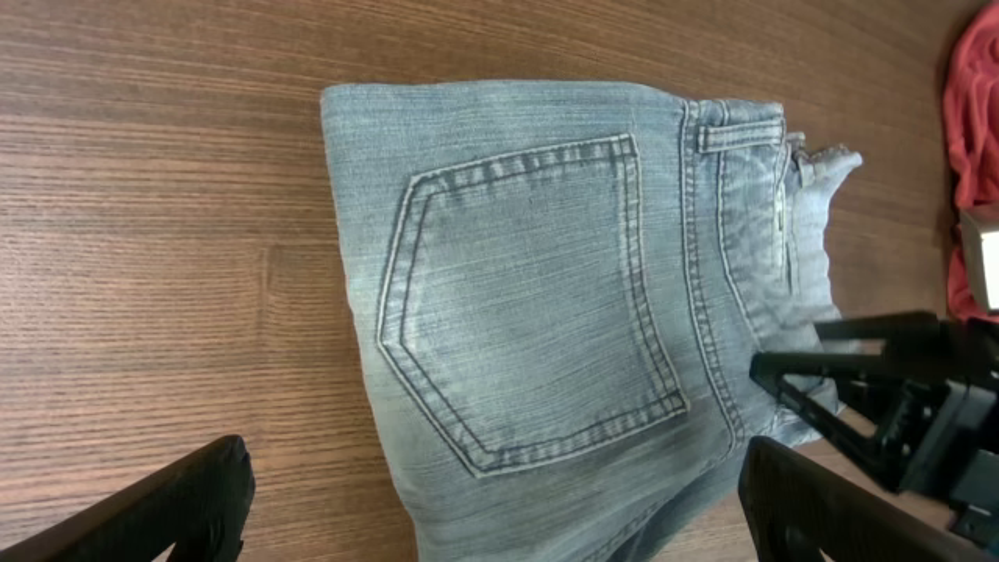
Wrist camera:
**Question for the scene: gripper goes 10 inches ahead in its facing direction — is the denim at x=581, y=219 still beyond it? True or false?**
False.

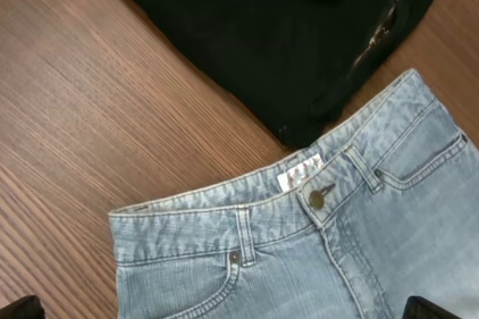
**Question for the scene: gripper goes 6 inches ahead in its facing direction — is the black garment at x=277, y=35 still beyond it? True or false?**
True.

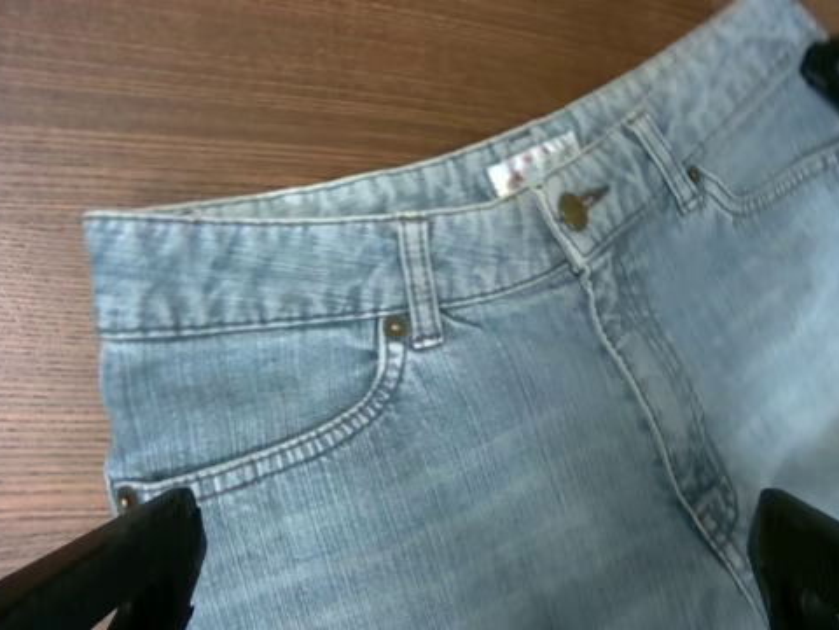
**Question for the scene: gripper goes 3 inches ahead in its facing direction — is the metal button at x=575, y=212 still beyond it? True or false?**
True.

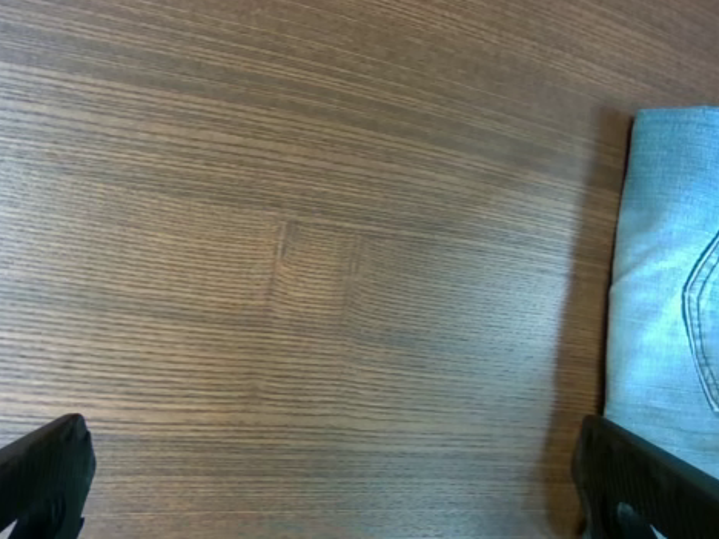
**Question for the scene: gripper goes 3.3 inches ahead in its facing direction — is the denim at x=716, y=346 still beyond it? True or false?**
True.

